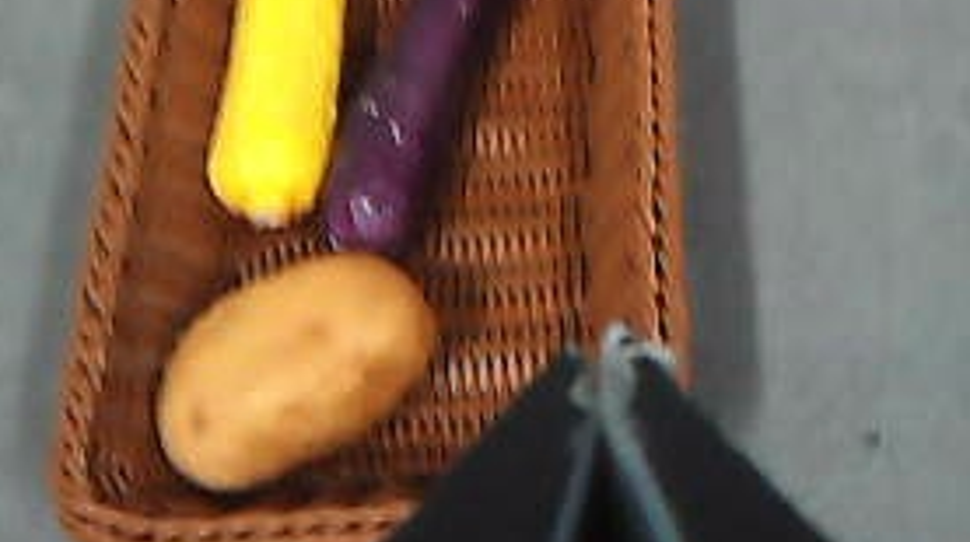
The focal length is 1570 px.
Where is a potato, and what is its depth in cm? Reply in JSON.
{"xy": [306, 354], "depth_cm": 47.9}
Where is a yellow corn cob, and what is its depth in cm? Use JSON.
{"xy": [285, 68], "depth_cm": 55.2}
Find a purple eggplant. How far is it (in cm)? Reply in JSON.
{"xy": [400, 127], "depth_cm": 53.4}
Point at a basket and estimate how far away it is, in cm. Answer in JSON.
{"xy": [558, 232], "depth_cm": 55.6}
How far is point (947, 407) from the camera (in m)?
0.524
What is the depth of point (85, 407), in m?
0.478
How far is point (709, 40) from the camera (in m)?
0.604
